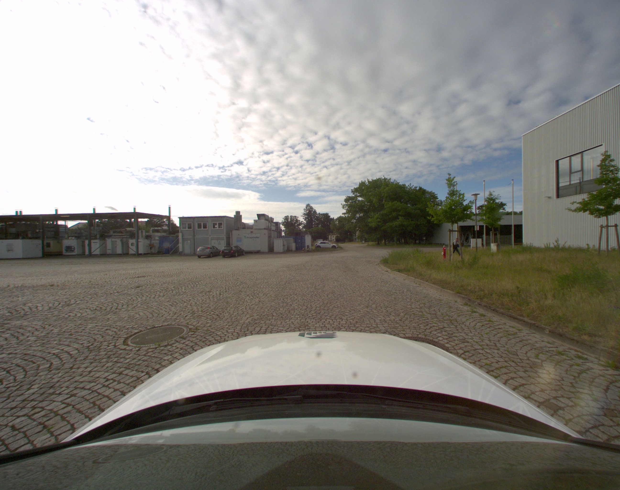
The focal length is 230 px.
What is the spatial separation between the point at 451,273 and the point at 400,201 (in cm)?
4849

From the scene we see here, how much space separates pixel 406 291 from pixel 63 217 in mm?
53090

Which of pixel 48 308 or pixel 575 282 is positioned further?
pixel 575 282

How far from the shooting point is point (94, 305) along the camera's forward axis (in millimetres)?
5792

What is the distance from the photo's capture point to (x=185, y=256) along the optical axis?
3322cm

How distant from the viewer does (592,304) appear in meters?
4.32

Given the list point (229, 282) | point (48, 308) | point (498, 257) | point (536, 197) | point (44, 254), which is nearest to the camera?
point (48, 308)

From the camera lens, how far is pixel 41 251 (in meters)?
37.2

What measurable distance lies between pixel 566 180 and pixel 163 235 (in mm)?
59733

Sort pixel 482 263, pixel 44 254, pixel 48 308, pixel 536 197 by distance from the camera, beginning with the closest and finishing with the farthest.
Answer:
pixel 48 308
pixel 482 263
pixel 536 197
pixel 44 254

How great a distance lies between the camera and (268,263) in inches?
664

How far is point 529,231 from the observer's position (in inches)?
1141

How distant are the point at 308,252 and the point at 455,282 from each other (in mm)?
28896

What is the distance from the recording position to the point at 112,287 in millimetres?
8323

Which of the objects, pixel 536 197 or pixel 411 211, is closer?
pixel 536 197

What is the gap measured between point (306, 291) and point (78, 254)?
51.7 metres

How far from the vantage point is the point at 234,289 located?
785cm

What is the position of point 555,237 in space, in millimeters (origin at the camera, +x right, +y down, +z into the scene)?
(26754, -681, 25730)

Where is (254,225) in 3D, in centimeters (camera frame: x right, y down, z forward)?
(-925, -269, 3578)

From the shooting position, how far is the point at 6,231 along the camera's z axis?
42325 millimetres

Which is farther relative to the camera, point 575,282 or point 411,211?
point 411,211

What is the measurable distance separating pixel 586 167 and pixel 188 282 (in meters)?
36.7

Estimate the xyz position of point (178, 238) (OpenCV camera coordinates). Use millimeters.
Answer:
(-23769, -833, 40587)
